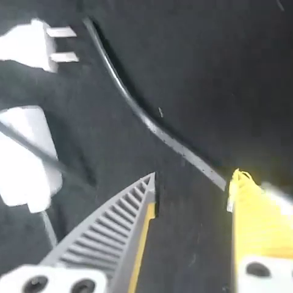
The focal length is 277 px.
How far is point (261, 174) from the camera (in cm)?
16.1
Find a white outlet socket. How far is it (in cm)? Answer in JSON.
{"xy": [22, 161], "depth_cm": 14.4}
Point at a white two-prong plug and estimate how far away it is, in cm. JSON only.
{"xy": [37, 44], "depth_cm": 14.3}
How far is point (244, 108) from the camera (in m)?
0.155
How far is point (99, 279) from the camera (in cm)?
6.9
